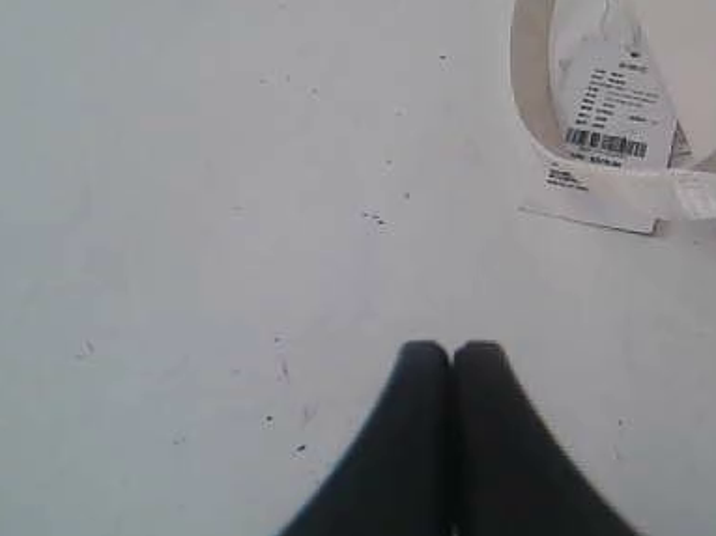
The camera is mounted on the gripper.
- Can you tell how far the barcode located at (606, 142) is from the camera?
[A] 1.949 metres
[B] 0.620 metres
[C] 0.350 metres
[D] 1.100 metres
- [C]
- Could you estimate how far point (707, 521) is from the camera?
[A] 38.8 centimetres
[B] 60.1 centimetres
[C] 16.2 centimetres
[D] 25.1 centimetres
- [D]
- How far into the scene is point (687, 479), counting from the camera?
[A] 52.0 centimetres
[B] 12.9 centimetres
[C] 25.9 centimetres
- [C]
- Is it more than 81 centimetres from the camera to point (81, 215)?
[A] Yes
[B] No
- [B]
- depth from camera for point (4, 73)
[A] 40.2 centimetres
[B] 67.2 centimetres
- [A]
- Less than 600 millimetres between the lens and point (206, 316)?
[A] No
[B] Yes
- [B]
